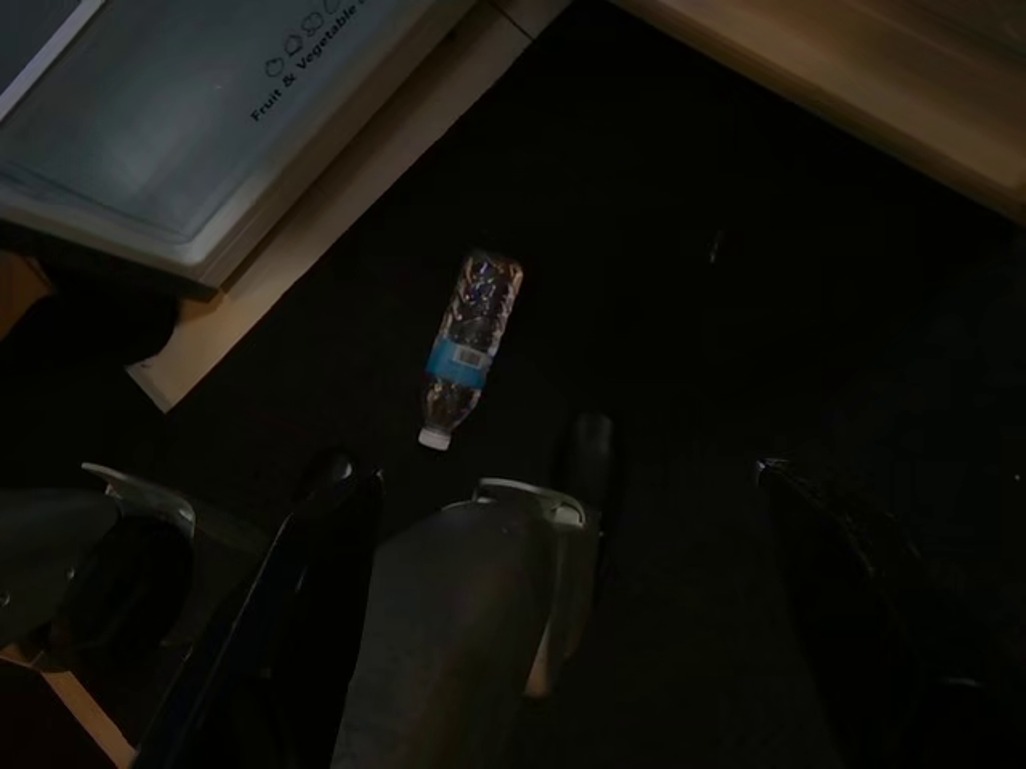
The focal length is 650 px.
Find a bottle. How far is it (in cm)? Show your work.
Position in the image: (478, 311)
Edges: (429, 445), (498, 257)
Apparent size = sqrt((498 - 429)^2 + (445 - 257)^2) = 200 px
Real size ≈ 20.1 cm
Depth = focal length * real size / apparent size = 650 * 20.1 / 200 = 65.3 cm
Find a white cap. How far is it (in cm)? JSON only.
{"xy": [433, 439], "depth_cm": 64.7}
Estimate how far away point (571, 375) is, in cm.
64.3
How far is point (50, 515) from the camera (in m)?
0.315
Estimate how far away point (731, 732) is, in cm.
62.4
